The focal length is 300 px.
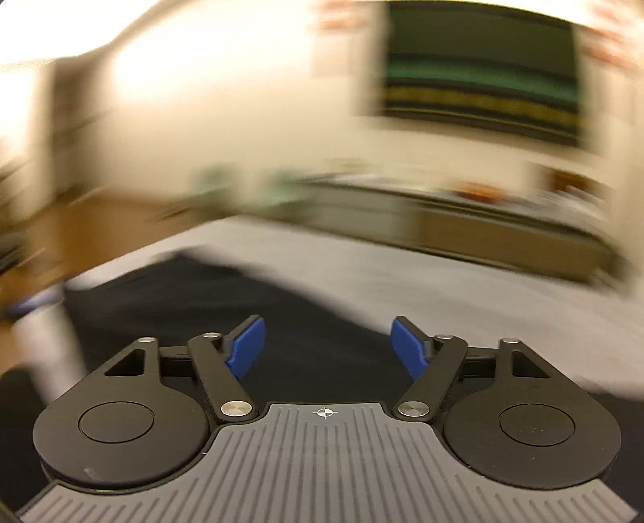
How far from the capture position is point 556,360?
0.343 m

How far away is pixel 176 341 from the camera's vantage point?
1.187 feet

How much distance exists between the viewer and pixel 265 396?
299mm

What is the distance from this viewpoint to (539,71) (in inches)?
41.19

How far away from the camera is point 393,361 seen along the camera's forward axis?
0.360 meters
